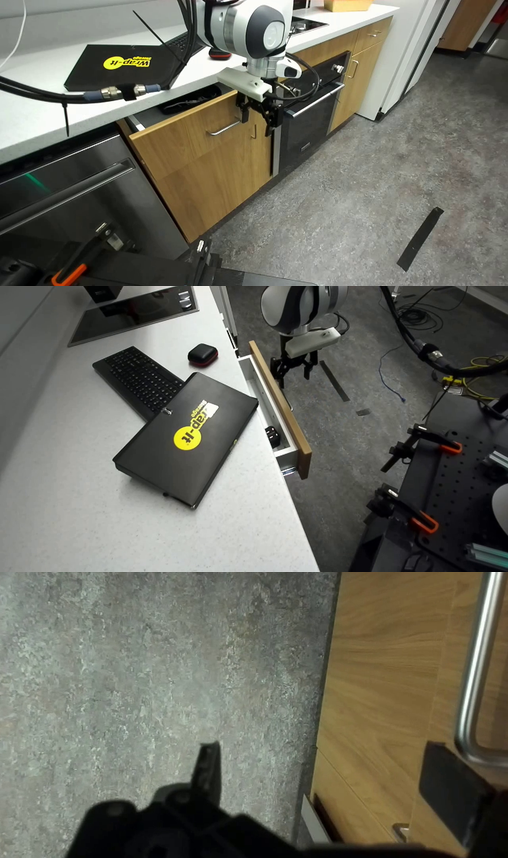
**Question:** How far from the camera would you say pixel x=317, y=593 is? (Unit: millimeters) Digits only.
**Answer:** 875

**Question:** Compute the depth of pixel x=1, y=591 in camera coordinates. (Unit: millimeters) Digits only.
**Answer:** 830

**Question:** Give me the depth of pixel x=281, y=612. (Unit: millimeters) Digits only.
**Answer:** 877

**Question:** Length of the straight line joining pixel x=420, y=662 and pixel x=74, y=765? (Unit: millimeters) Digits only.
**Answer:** 802

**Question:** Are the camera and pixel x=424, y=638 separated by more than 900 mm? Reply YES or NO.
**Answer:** NO

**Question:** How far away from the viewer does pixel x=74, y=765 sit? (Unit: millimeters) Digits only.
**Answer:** 913

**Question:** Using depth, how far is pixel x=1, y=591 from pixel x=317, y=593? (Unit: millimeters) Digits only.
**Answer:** 700

